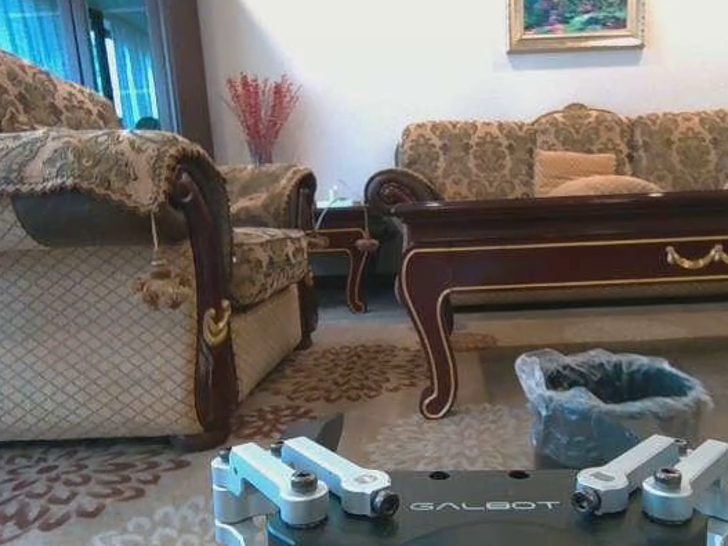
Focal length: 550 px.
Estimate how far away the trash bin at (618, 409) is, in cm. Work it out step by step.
True size ~ 22.1 cm
Edge pixels: (529, 409), (710, 409)
Size in pixels = 710 - 529 = 181 px
Distance from the camera = focal length * true size / size in pixels = 550 * 22.1 / 181 = 67.2 cm
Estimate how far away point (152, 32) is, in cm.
279.5
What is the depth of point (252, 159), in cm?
311.6
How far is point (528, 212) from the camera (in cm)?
120.4
